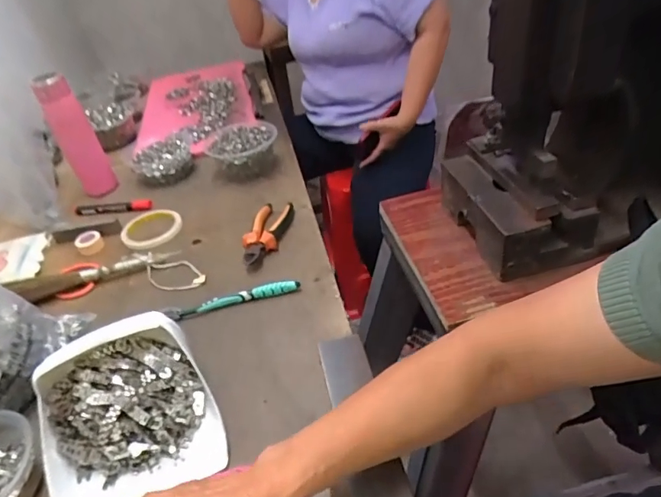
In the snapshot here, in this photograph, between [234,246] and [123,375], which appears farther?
[234,246]

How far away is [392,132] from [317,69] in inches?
12.21

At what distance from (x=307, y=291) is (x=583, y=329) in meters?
0.351

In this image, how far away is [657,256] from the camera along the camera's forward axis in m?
0.295

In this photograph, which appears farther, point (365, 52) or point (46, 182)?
point (365, 52)

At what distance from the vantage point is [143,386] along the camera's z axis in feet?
1.573

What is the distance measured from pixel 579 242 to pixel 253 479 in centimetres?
50.2

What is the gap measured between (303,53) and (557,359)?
3.972 feet

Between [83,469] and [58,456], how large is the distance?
1.06 inches

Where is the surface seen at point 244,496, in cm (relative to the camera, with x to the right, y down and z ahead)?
(-6.3, 18.1, 34.5)

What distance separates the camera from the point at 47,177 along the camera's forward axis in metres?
0.858

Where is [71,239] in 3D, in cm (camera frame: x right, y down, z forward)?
(-43.7, -1.5, 80.0)

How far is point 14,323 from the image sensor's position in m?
0.535

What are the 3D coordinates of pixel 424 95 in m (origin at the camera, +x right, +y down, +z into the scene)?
(0.239, -0.389, 1.212)

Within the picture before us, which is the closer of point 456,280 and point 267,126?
point 456,280

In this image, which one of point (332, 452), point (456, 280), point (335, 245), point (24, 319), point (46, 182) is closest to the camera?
point (332, 452)

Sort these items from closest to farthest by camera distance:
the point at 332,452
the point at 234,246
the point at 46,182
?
the point at 332,452 < the point at 234,246 < the point at 46,182

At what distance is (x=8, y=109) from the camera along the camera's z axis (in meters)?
0.784

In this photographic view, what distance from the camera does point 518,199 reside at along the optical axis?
2.105 ft

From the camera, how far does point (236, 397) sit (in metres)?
0.497

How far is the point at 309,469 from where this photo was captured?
0.353 metres

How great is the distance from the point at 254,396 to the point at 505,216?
15.22 inches

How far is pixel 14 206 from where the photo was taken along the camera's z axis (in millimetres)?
817
